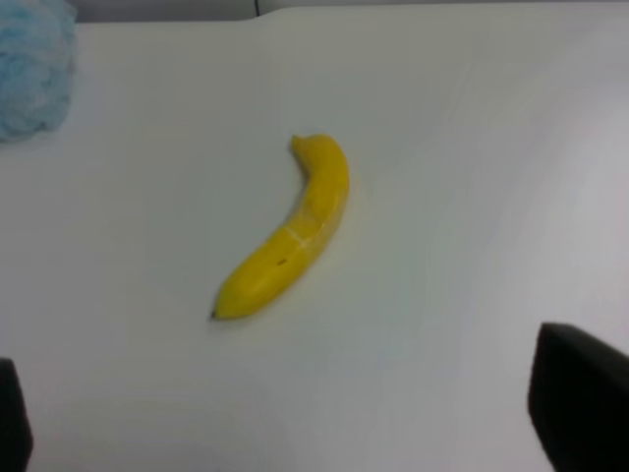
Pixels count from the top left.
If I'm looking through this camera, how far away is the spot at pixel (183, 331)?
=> Depth: 41.7 centimeters.
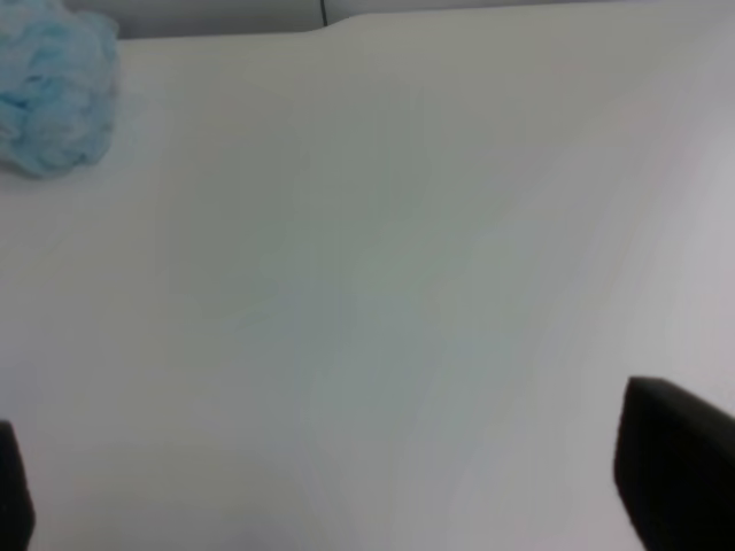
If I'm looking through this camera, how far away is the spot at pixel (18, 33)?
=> Depth: 53.2 centimeters.
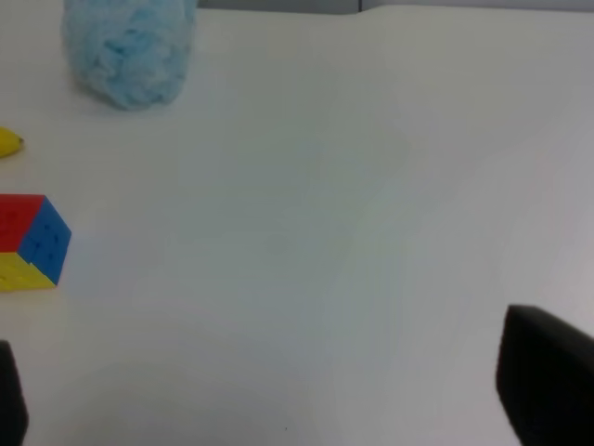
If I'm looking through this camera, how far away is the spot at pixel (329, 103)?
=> Depth: 56.2 centimeters.
